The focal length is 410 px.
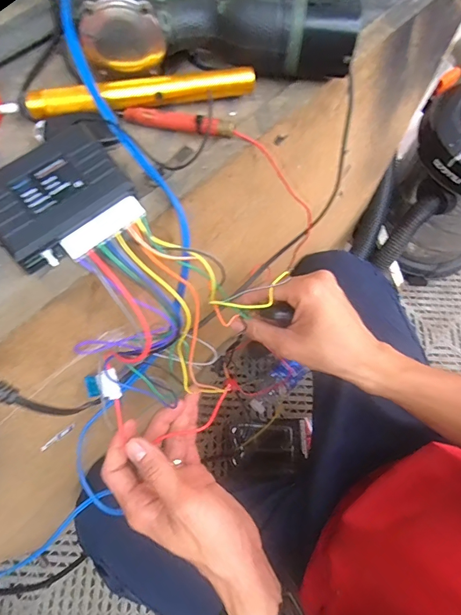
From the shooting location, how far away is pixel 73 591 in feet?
2.447

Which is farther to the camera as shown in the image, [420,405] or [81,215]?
[420,405]

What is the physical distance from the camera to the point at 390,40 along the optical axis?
358 millimetres

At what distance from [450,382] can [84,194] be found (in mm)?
359

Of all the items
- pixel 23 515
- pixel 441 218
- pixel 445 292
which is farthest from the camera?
pixel 445 292

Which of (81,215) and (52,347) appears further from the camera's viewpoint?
(52,347)

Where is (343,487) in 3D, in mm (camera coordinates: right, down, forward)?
(151, 240, 555)

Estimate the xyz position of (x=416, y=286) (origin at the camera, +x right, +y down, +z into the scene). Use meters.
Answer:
(0.454, -0.051, 1.006)

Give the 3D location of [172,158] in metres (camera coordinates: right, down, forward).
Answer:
(-0.042, -0.107, 0.291)

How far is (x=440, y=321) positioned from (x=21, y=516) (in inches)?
36.61

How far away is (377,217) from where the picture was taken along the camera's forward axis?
851 mm

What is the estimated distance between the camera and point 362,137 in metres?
0.489

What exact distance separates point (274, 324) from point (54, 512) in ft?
1.463

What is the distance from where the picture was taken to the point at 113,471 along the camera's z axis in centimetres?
34.7

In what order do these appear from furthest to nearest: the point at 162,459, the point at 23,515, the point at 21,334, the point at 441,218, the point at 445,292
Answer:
the point at 445,292, the point at 441,218, the point at 23,515, the point at 162,459, the point at 21,334

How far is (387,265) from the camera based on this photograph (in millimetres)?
976

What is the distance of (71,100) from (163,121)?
0.222ft

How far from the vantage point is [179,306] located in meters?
0.280

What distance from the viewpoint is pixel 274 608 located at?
31.5 cm

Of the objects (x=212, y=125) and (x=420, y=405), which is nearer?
(x=212, y=125)

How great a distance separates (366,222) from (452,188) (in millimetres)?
176

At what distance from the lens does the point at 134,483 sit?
13.51 inches

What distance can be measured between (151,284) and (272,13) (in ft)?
0.662
